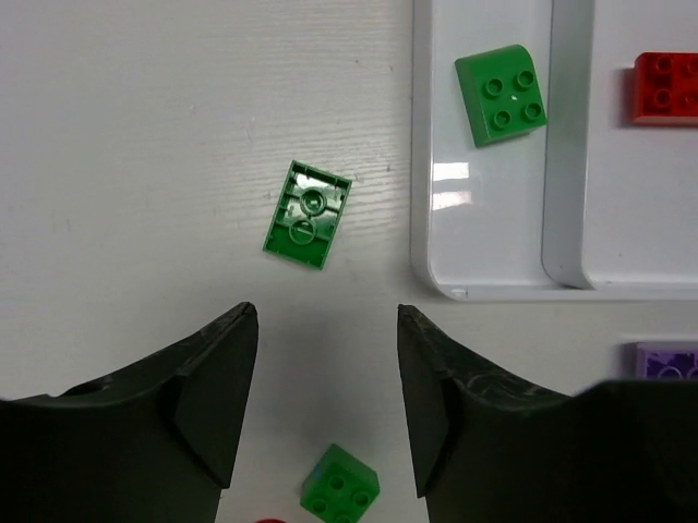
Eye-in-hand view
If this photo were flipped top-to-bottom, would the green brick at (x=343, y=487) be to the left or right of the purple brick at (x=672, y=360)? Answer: left
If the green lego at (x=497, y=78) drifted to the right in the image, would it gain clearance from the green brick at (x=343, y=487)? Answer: yes
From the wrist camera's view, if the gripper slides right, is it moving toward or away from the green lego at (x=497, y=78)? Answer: toward
